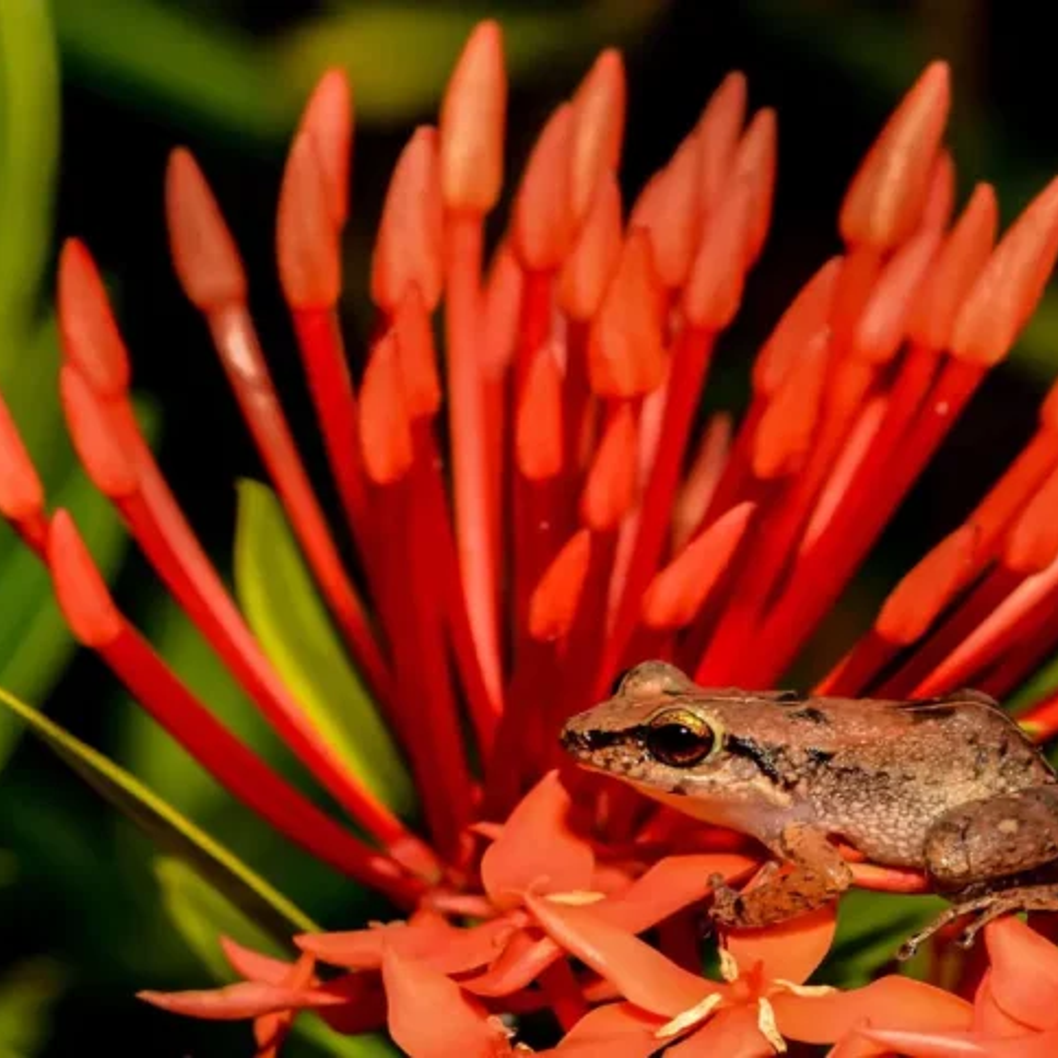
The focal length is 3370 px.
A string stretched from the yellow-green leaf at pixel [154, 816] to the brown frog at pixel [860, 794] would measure 31 millimetres.
